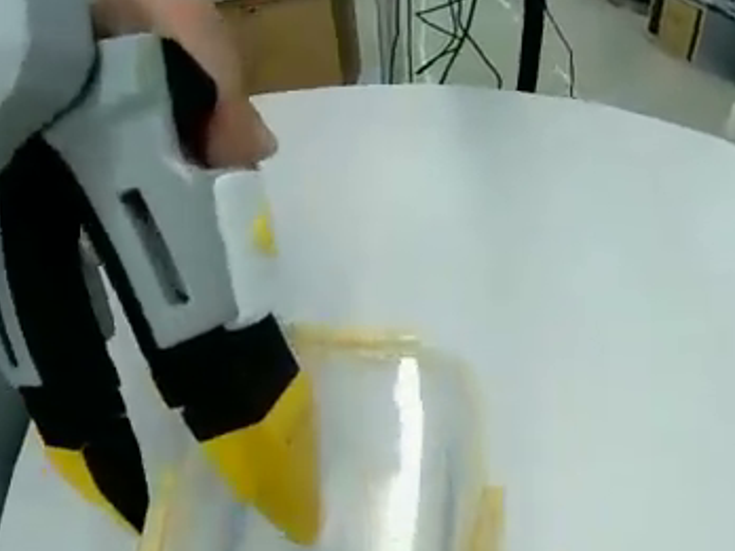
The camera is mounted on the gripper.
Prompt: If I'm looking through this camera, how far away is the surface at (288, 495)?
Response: Somewhere near 4.0 inches.

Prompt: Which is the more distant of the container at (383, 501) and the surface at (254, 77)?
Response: It's the surface at (254, 77).

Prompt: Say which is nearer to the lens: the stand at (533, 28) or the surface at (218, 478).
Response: The surface at (218, 478), by the look of it.

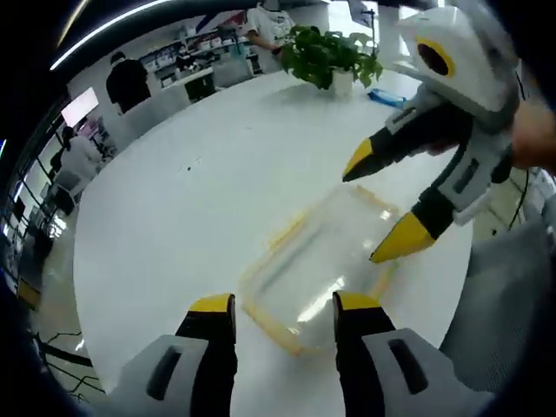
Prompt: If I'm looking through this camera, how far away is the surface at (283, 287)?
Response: Somewhere near 8.6 inches.

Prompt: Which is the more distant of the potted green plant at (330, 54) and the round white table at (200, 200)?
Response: It's the potted green plant.

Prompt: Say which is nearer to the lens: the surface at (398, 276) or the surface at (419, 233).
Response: The surface at (419, 233), by the look of it.

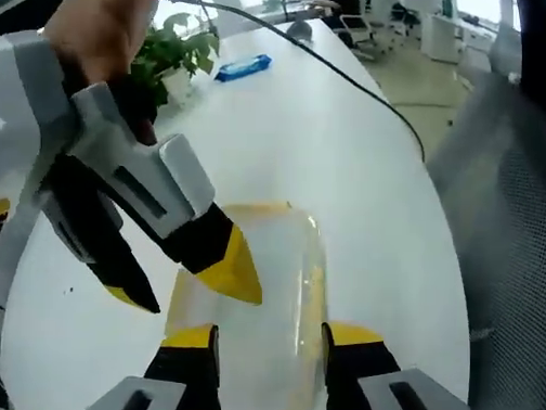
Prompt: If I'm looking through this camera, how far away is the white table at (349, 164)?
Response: Somewhere near 12.0 inches.

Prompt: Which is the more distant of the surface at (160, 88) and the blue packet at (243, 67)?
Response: It's the blue packet at (243, 67).

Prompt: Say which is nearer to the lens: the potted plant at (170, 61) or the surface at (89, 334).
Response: The surface at (89, 334), by the look of it.

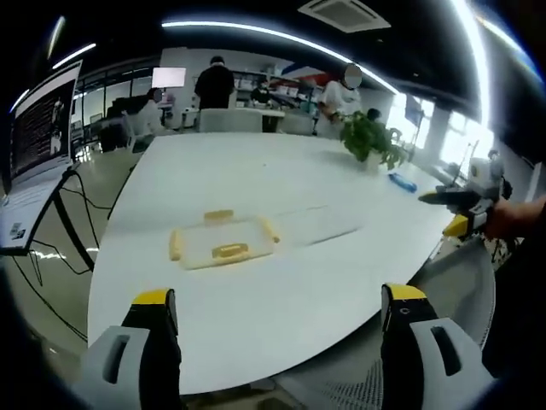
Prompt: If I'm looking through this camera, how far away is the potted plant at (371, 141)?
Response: Somewhere near 30.1 inches.

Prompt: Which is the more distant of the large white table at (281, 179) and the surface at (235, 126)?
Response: It's the surface at (235, 126).

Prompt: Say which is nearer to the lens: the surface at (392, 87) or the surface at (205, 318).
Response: The surface at (205, 318), by the look of it.

